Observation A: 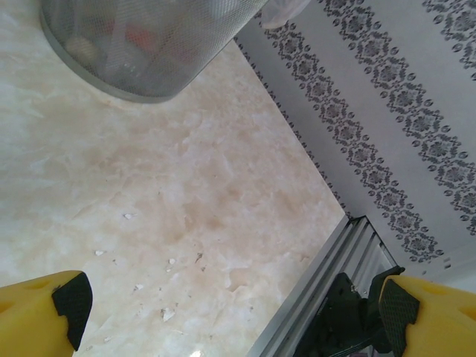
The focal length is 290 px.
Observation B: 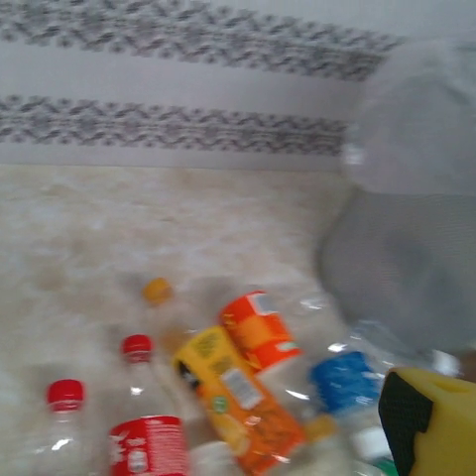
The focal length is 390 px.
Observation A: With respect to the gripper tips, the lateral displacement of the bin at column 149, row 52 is 3.9 in left.
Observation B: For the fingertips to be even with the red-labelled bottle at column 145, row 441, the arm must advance 5.0 in.
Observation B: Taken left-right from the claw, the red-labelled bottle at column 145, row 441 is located 1.2 in left.
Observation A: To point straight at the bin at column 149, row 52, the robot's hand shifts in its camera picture up.
